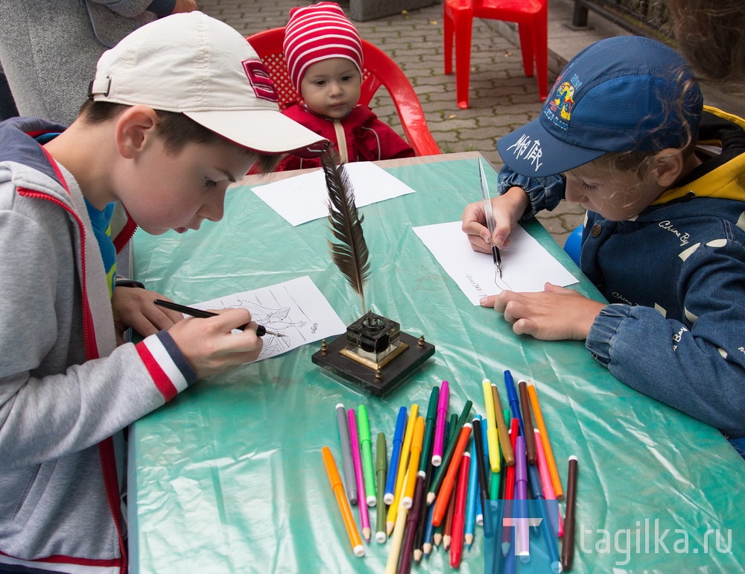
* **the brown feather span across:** 33 mm
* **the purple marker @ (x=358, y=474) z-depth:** 927 mm
